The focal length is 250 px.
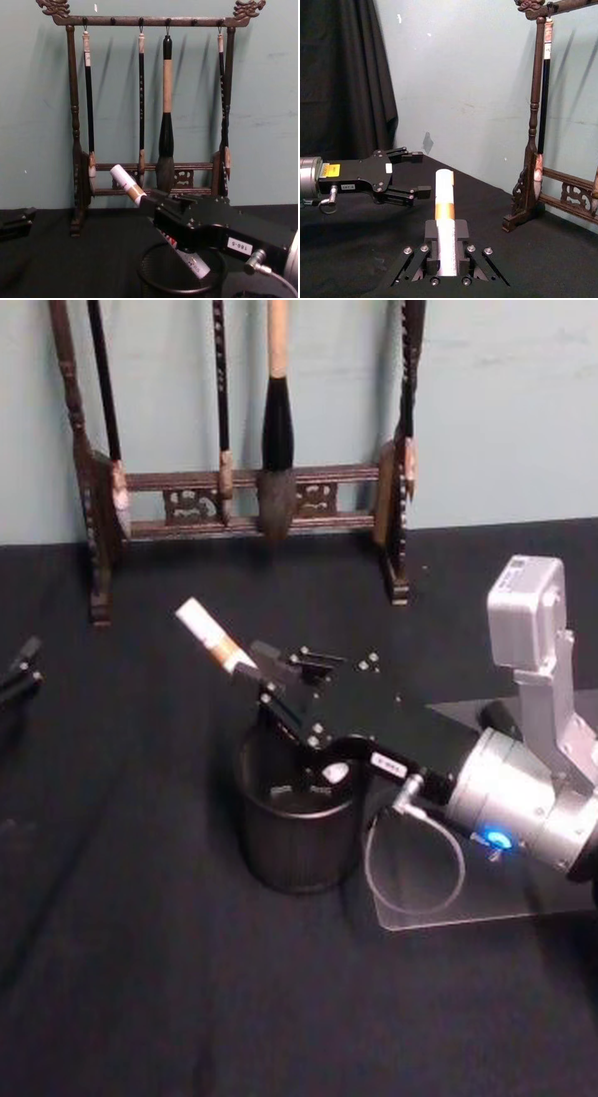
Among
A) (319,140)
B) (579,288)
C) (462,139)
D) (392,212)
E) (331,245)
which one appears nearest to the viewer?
(579,288)

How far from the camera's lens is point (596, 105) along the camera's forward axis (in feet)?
1.226

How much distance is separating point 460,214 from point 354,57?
70.4cm

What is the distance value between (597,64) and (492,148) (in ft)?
0.888

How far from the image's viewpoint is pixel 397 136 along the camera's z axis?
100.9 cm

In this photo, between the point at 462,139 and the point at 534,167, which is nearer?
the point at 534,167

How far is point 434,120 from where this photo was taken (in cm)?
75.8

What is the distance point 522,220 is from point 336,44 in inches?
33.20

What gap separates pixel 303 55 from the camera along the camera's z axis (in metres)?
0.790

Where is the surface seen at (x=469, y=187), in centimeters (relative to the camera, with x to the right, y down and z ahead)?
(4.8, 9.2, 58.1)

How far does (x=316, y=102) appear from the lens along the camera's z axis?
0.844 meters

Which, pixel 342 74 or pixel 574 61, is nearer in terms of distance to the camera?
pixel 574 61

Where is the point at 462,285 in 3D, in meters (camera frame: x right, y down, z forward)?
(0.005, 0.056, 0.101)

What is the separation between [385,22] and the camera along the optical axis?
2.888 ft

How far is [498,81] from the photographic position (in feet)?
1.713

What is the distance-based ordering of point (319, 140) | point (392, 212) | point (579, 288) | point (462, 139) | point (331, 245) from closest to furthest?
point (579, 288) → point (331, 245) → point (392, 212) → point (462, 139) → point (319, 140)

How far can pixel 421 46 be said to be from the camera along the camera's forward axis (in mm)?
727

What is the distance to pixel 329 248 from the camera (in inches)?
14.70

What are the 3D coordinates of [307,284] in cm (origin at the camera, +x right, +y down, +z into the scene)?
(-18.4, 17.7, 30.6)

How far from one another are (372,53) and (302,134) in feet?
1.268

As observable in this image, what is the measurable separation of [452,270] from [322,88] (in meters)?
0.889

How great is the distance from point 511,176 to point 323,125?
2.300ft
